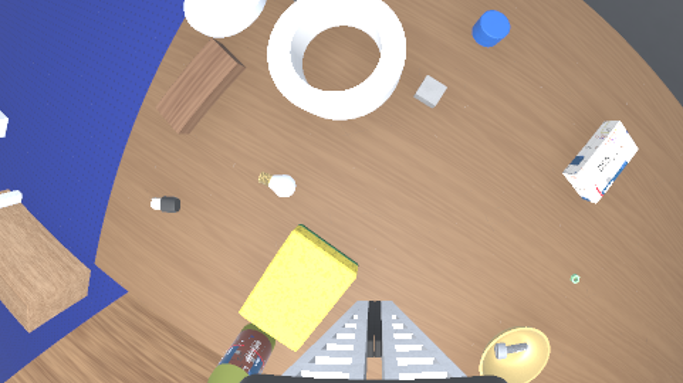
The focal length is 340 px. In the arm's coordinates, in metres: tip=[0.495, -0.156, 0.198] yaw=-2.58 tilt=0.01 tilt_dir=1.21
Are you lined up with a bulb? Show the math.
Bulb: pixel (278, 183)
Spot straight below the gripper: (377, 212)
Gap right in the picture ~ -0.091 m
Gap up in the picture ~ 0.030 m
Picture right, in the arm's axes = (cos(yaw), sin(yaw)) = (cos(-2.58), sin(-2.58)) = (-0.846, -0.533)
Picture up, in the arm's axes = (-sin(yaw), cos(yaw)) = (0.533, -0.846)
Move = gap right * picture right + gap up * picture up = -0.091 * (-0.846, -0.533) + 0.030 * (0.533, -0.846) = (0.093, 0.023) m
Goal = tip + move = (0.495, -0.156) + (0.093, 0.023) = (0.588, -0.133) m
Distance to move = sqrt(0.093**2 + 0.023**2) = 0.096 m
Lined up (within 0.02 m)? 0.096 >= 0.02, so no
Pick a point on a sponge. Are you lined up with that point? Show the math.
Sponge: pixel (299, 287)
Spot straight below the gripper: (377, 212)
Gap right in the picture ~ -0.075 m
Gap up in the picture ~ -0.068 m
Picture right, in the arm's axes = (cos(yaw), sin(yaw)) = (cos(-2.58), sin(-2.58)) = (-0.846, -0.533)
Picture up, in the arm's axes = (-sin(yaw), cos(yaw)) = (0.533, -0.846)
Move = gap right * picture right + gap up * picture up = -0.075 * (-0.846, -0.533) + (-0.068) * (0.533, -0.846) = (0.027, 0.098) m
Goal = tip + move = (0.495, -0.156) + (0.027, 0.098) = (0.522, -0.058) m
Distance to move = sqrt(0.027**2 + 0.098**2) = 0.102 m
Lined up (within 0.02 m)? 0.102 >= 0.02, so no
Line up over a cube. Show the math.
Cube: pixel (431, 91)
Spot straight below the gripper: (377, 212)
Gap right in the picture ~ 0.047 m
Gap up in the picture ~ 0.114 m
Picture right, in the arm's axes = (cos(yaw), sin(yaw)) = (cos(-2.58), sin(-2.58)) = (-0.846, -0.533)
Picture up, in the arm's axes = (-sin(yaw), cos(yaw)) = (0.533, -0.846)
Move = gap right * picture right + gap up * picture up = 0.047 * (-0.846, -0.533) + 0.114 * (0.533, -0.846) = (0.021, -0.121) m
Goal = tip + move = (0.495, -0.156) + (0.021, -0.121) = (0.516, -0.277) m
Distance to move = sqrt(0.021**2 + (-0.121)**2) = 0.123 m
Lined up to begin with (within 0.02 m)? 0.123 >= 0.02, so no
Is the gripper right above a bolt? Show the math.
Bolt: pixel (509, 348)
Spot straight below the gripper: (377, 212)
Gap right in the picture ~ 0.152 m
Gap up in the picture ~ -0.149 m
Picture right, in the arm's axes = (cos(yaw), sin(yaw)) = (cos(-2.58), sin(-2.58)) = (-0.846, -0.533)
Picture up, in the arm's axes = (-sin(yaw), cos(yaw)) = (0.533, -0.846)
Move = gap right * picture right + gap up * picture up = 0.152 * (-0.846, -0.533) + (-0.149) * (0.533, -0.846) = (-0.208, 0.045) m
Goal = tip + move = (0.495, -0.156) + (-0.208, 0.045) = (0.287, -0.111) m
Distance to move = sqrt((-0.208)**2 + 0.045**2) = 0.213 m
Lined up (within 0.02 m)? 0.213 >= 0.02, so no
